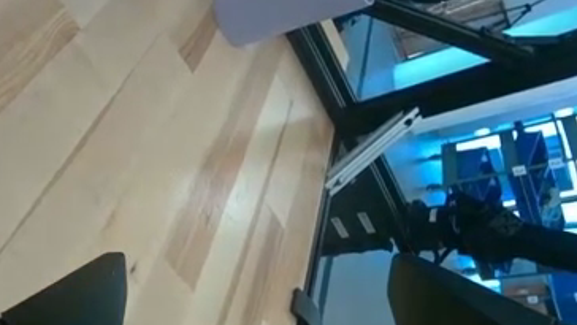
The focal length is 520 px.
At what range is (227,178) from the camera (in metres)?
0.431

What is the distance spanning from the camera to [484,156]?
477.5 cm

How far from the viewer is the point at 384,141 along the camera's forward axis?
657 millimetres

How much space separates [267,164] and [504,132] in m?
4.627

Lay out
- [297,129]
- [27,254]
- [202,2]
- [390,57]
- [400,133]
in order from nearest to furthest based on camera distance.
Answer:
[27,254] → [202,2] → [297,129] → [400,133] → [390,57]

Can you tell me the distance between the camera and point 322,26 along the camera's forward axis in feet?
2.399

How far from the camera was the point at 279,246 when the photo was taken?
19.20 inches

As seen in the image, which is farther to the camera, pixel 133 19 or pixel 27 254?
pixel 133 19

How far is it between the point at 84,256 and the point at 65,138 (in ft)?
0.226

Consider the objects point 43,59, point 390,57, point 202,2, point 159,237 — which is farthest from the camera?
point 390,57

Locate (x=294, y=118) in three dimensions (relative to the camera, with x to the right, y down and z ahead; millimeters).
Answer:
(4, -50, 589)

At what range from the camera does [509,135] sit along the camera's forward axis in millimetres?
4707

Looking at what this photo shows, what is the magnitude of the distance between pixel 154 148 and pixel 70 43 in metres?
0.090

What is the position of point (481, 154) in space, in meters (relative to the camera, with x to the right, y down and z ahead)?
(1.678, -0.065, 4.785)

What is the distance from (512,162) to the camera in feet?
15.488

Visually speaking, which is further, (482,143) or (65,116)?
(482,143)

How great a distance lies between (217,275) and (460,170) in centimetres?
471.6

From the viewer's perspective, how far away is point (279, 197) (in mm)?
513

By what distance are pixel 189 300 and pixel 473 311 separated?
29.4cm

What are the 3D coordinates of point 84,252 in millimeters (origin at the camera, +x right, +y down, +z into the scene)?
(-115, 51, 277)

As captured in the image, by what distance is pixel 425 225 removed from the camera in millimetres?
821

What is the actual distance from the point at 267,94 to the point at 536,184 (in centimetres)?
467.4
